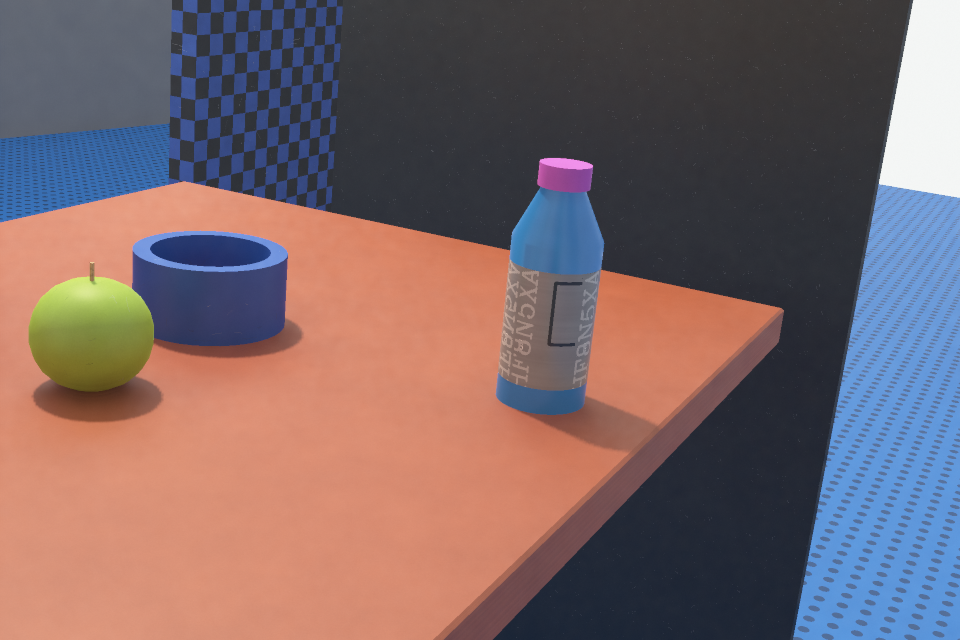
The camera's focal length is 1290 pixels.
Now find how far the bottle at [551, 294] is from the spot at pixel [525, 106].
=> 0.674 m.
Give me the range from the camera to the bottle at [551, 294].
=> 0.720 m.
Say the depth of the spot at pixel [561, 165].
=> 0.717 m.
the depth at the spot at pixel [303, 364]?
=> 0.784 m.
Give the depth of the spot at pixel [660, 43] relative to the camera.
=> 1.281 m.
Quick one: depth of the spot at pixel [743, 369]?
=> 0.911 m.
